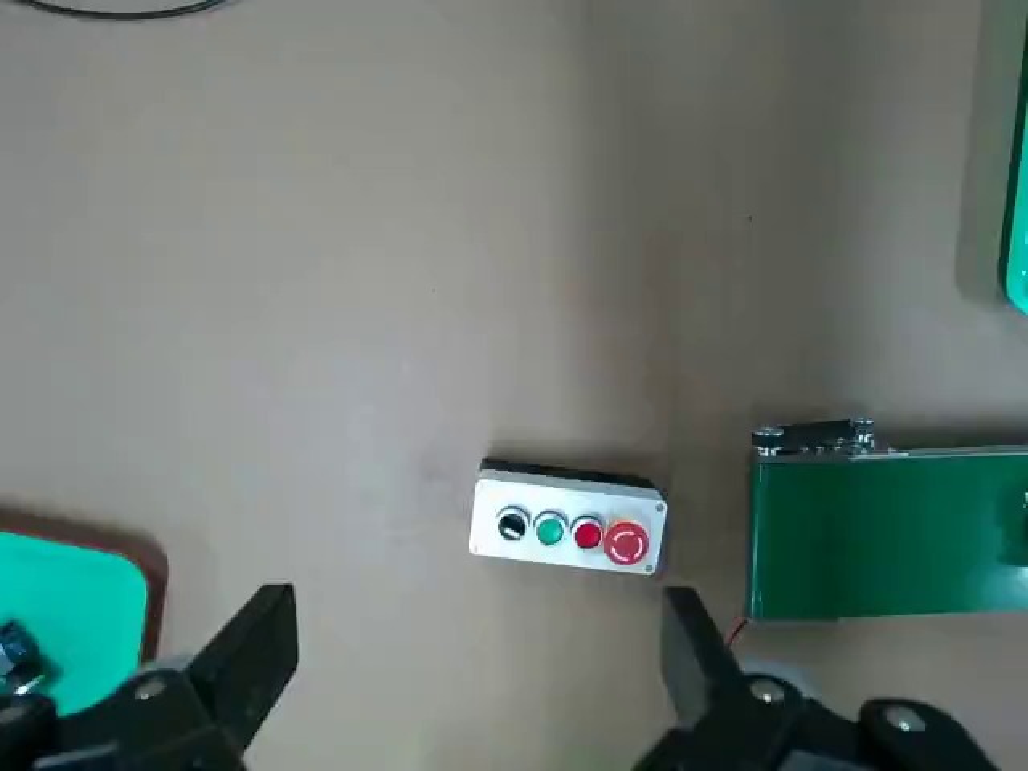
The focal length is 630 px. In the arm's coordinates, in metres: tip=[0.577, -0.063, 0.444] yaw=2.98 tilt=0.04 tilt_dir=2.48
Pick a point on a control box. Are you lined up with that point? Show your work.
Control box: pixel (548, 514)
Where the gripper would land: (501, 380)
Gap right in the image ≈ 0.040 m
Gap up in the image ≈ -0.110 m
Image right, in the arm's axes = (cos(yaw), sin(yaw)) = (cos(2.98), sin(2.98)) = (-0.987, 0.161)
Image up, in the arm's axes = (-sin(yaw), cos(yaw)) = (-0.161, -0.987)
Move = gap right × image right + gap up × image up = 0.040 × (-0.987, 0.161) + (-0.110) × (-0.161, -0.987) = (-0.022, 0.115) m
Goal = tip + move = (0.577, -0.063) + (-0.022, 0.115) = (0.555, 0.052) m
Length of the move = √((-0.022)² + 0.115²) = 0.117 m
Lined up (within 0.02 m)? 0.117 ≥ 0.02, so no
